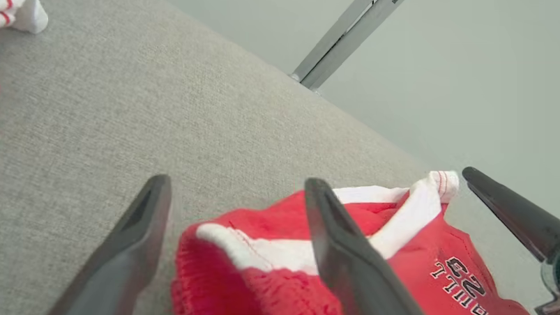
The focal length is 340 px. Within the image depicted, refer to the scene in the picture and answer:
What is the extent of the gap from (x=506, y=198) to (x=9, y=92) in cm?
32.8

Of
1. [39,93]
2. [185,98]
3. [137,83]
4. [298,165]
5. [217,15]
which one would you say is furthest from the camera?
[217,15]

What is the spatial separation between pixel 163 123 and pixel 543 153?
3.592ft

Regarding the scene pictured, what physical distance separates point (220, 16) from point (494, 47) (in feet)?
1.873

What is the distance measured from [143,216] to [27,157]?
94 mm

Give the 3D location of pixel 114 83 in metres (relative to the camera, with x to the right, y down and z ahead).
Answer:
(-0.101, -0.046, 0.197)

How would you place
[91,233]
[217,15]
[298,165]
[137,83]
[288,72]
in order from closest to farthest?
[91,233] < [137,83] < [298,165] < [217,15] < [288,72]

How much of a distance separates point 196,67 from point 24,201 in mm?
177

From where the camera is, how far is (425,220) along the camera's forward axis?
26.2 cm

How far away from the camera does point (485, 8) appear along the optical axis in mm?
718

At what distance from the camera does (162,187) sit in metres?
0.092

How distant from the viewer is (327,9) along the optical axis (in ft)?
2.287

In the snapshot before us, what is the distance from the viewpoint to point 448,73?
811mm

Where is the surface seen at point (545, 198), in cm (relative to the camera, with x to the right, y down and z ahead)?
(78.0, 12.5, 111.0)

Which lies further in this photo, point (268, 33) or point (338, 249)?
point (268, 33)

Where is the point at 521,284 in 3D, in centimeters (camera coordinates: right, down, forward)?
(28.0, 15.0, 43.0)

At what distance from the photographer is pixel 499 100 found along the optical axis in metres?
0.866

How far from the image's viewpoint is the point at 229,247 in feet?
0.361

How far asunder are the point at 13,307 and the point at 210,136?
5.77 inches

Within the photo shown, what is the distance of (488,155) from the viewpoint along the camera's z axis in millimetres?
984

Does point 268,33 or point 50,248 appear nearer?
point 50,248

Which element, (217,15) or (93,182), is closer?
(93,182)

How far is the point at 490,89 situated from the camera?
0.843 meters
